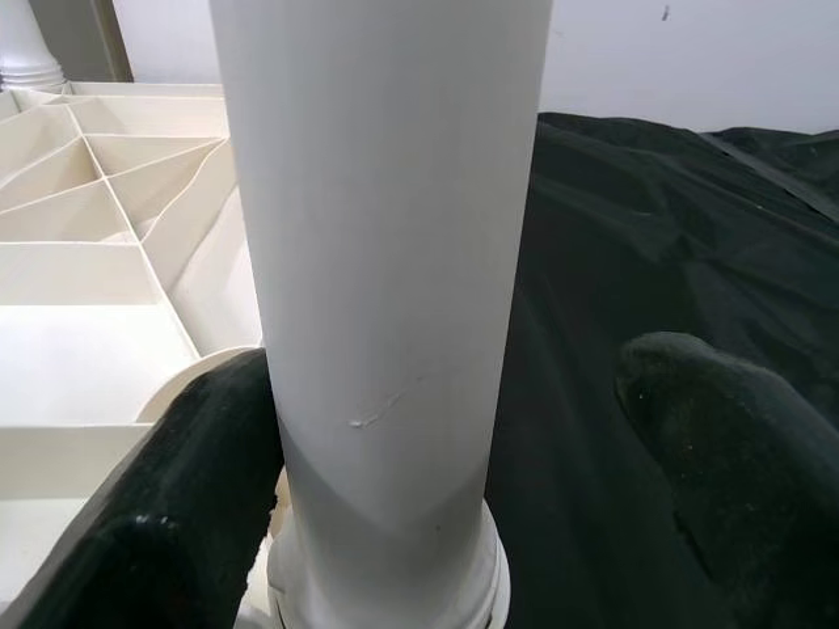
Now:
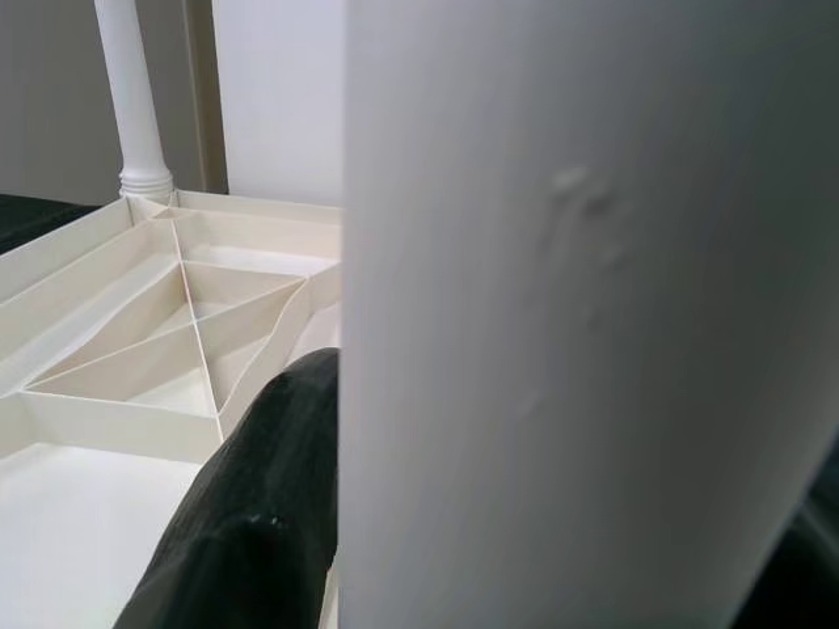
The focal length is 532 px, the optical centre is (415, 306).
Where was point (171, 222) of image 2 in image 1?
[65, 106]
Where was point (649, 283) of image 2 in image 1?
out of view
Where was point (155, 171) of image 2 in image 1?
[39, 62]
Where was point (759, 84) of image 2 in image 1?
out of view
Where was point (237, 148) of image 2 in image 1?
[127, 27]
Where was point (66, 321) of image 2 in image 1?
out of view
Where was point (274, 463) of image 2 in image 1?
on the gripper
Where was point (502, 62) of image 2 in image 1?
out of view
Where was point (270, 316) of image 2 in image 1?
[187, 171]
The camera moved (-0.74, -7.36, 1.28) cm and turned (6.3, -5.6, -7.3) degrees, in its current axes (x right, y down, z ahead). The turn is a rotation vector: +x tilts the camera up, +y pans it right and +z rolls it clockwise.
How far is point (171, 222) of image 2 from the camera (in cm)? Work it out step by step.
Same point in image 1: (65, 106)
Lens distortion: small
With the camera's turn undone = (65, 106) rotated by (-6.3, 5.6, 7.3) degrees = (168, 143)
Shift in y = 143 - 222 = -79 px
Pixels from centre = 143 - 306 = -163 px
Depth = (focal length * move down - pixels from centre * move ahead) / shift = (532 * (-7.36) - (-163) * 1.28) / (-79) = (-3915.52 - (-208.64)) / (-79) = -3706.88 / (-79) = 46.9 cm
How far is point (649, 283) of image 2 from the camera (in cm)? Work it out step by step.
Same point in image 1: out of view, so can't triangulate
Depth ≈ 4.9 cm
